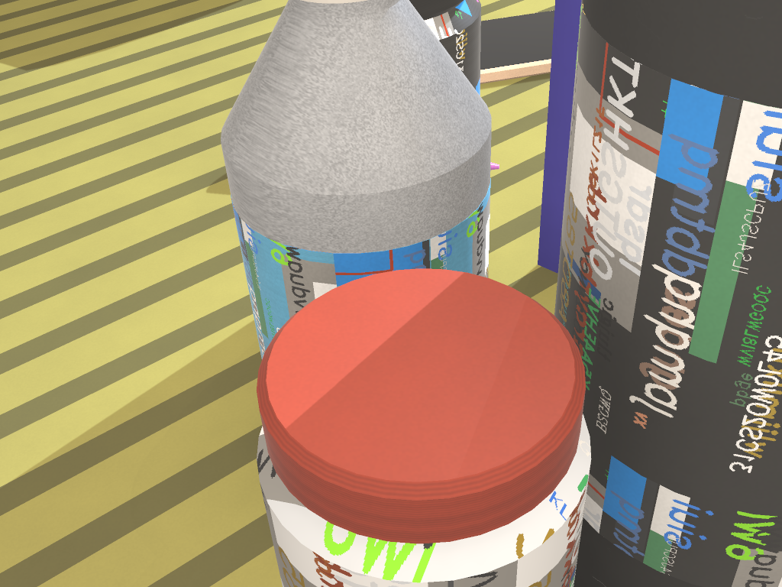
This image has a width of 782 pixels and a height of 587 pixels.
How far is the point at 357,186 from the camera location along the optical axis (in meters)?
0.196

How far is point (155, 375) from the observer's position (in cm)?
31.7

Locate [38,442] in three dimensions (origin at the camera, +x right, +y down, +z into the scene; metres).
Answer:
(-0.117, 0.050, 0.294)

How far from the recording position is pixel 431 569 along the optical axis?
0.478 ft

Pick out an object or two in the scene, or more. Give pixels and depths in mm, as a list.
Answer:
- jar [424, 436]: 144 mm

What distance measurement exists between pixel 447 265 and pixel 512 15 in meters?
0.390

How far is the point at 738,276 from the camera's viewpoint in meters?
0.146

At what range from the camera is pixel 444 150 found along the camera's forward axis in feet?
0.660

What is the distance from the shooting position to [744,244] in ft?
0.468

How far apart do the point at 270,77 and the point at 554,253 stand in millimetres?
176

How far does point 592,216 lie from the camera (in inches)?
6.62

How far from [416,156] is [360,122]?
1.5cm

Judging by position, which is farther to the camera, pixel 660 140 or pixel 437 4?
pixel 437 4

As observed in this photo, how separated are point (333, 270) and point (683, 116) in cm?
9.5

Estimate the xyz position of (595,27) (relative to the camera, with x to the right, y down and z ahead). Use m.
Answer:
(0.035, -0.046, 0.152)

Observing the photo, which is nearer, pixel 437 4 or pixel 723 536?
pixel 723 536

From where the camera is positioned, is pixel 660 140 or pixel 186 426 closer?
pixel 660 140

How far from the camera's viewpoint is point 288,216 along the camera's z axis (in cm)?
20.4
